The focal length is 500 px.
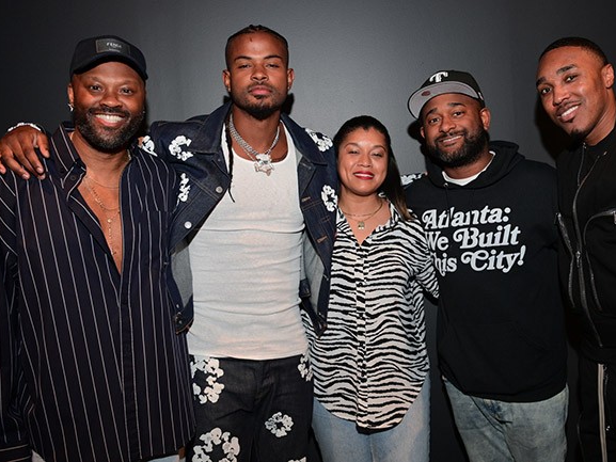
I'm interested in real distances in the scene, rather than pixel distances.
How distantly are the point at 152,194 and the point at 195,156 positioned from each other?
0.31 metres

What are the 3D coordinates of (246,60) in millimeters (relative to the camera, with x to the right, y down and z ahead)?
(-263, -735, 2194)

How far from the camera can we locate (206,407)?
2.07m

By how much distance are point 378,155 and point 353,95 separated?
625 millimetres

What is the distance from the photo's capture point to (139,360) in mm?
1816

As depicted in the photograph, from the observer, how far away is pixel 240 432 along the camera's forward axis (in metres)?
2.11

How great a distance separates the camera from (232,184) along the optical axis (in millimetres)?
2167

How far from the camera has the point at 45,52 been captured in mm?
2743

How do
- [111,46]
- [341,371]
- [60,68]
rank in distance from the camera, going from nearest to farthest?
[111,46]
[341,371]
[60,68]

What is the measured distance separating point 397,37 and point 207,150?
128 centimetres

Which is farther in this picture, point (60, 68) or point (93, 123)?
point (60, 68)

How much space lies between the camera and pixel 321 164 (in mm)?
2321

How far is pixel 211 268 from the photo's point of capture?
2.14 meters

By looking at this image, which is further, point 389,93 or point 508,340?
point 389,93

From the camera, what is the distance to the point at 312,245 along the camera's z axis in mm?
2306

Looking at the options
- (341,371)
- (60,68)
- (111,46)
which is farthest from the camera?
(60,68)

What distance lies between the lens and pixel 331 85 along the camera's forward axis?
277cm

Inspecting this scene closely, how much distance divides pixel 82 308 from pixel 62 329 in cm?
9

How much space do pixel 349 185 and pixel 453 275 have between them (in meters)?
0.63

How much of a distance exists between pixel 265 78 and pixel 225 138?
12.3 inches

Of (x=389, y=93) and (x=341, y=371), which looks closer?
(x=341, y=371)

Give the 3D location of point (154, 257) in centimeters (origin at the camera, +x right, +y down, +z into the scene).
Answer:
(-56, 10, 189)

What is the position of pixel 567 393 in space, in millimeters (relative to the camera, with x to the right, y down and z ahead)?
(1194, 747, 2232)
